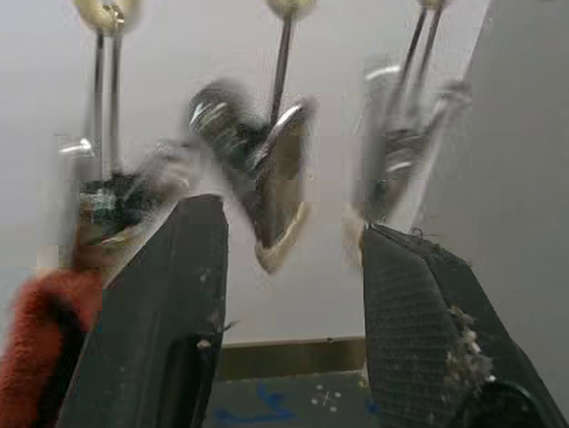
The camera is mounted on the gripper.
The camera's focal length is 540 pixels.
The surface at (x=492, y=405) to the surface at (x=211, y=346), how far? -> 3.5 cm
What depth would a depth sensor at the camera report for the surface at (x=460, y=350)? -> 6.9 cm
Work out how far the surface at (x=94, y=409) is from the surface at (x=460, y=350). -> 4.5 cm
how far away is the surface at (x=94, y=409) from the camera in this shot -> 6.1 cm
